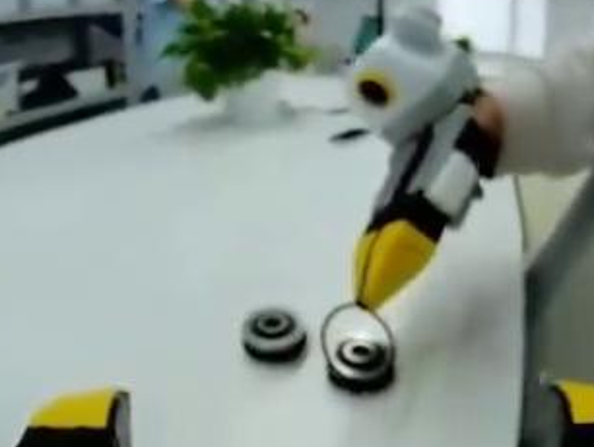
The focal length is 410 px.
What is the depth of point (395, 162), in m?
0.291
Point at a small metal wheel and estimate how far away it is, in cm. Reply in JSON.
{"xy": [272, 335], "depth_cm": 25.3}
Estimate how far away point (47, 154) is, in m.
0.750
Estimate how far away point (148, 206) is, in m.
0.488
